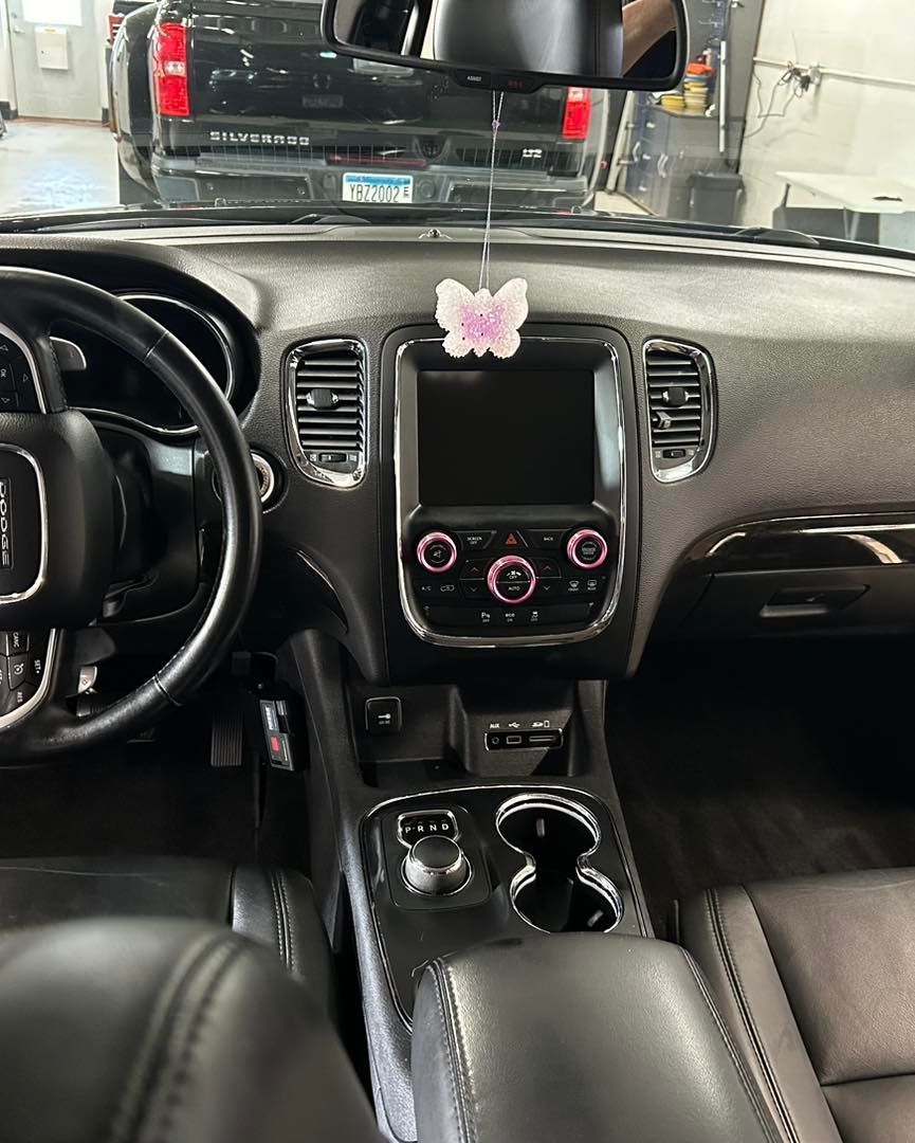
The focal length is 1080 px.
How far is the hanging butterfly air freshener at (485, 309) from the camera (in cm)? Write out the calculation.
Endpoints: (493, 93), (483, 357)
Real size ≈ 33.2 cm
Size in pixels = √((493 − 483)² + (357 − 93)²) = 264 px
Distance from the camera = focal length × real size ÷ size in pixels = 1080 × 33.2 ÷ 264 = 135.8 cm
